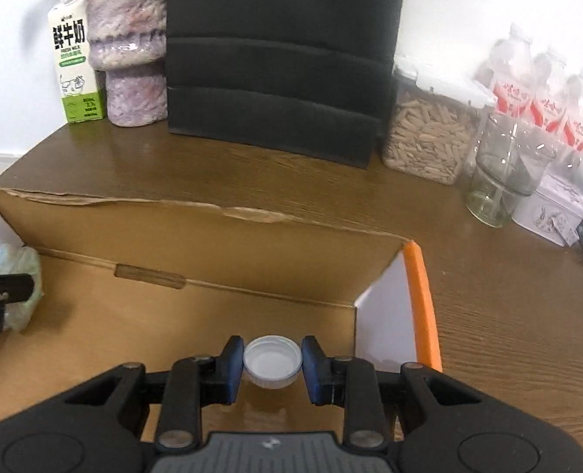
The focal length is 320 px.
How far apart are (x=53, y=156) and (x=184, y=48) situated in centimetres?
23.0

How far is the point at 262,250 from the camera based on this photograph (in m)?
0.187

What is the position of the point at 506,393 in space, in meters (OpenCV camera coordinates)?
(0.159, 0.108, 0.177)

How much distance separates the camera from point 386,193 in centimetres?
33.4

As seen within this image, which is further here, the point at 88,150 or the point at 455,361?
the point at 88,150

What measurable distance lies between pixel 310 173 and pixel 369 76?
4.85 inches

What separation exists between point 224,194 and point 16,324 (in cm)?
21.7

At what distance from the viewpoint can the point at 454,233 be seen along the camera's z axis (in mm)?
297

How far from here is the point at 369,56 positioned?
28.1 centimetres

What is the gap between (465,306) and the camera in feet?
0.761

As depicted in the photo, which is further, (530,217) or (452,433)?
(530,217)

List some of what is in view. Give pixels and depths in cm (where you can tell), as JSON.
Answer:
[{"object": "brown wooden desk", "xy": [490, 301], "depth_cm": 23.9}, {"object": "bag", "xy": [34, 265], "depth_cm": 18.0}, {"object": "box", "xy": [185, 236], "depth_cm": 18.9}, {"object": "white bottle cap", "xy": [272, 362], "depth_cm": 12.6}, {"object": "empty glass jar", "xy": [503, 175]}]

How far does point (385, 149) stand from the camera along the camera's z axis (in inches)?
14.29

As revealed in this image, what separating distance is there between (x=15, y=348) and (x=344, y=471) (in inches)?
9.37

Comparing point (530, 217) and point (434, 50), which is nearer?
point (530, 217)

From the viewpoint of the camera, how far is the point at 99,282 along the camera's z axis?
21.1cm

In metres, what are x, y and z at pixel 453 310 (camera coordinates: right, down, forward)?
(0.128, 0.055, 0.228)

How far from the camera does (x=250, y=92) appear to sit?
339 mm
